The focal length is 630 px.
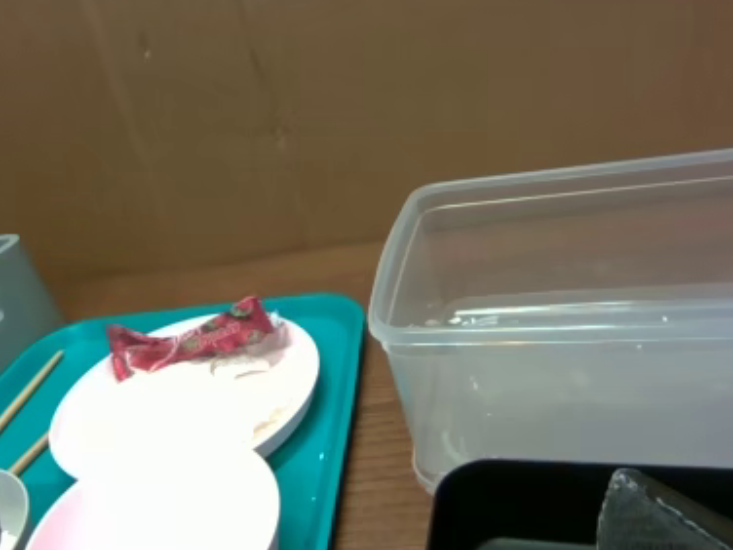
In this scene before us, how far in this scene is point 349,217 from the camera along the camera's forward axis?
625 millimetres

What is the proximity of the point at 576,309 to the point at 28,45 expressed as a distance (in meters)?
0.53

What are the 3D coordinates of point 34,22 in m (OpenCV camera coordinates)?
(-0.304, -0.232, 0.545)

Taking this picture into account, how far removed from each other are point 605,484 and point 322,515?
0.13 m

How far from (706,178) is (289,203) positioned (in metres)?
0.36

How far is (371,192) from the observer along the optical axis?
610 mm

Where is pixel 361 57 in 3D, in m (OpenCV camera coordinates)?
(-0.005, -0.188, 0.548)

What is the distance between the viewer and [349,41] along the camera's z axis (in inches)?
21.35

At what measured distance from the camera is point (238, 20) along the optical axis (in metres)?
0.54

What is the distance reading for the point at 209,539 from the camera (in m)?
0.31

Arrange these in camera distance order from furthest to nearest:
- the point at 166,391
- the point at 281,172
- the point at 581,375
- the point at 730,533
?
the point at 281,172
the point at 166,391
the point at 581,375
the point at 730,533

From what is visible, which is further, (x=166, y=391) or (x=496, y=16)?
(x=496, y=16)

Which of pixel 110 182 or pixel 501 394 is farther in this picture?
pixel 110 182

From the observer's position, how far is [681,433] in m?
0.28

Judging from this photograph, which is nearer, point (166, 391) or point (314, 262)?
point (166, 391)

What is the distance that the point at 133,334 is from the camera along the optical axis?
17.85 inches

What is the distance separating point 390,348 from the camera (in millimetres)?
287

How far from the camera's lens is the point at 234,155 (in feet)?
1.97

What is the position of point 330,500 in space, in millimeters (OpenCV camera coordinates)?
(-19, 115, 322)

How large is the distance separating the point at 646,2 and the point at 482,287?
10.63 inches

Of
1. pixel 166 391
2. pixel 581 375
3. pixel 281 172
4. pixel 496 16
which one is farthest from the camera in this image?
pixel 281 172

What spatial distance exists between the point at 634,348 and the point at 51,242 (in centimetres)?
60.9

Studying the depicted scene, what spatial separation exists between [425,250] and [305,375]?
11.4 cm
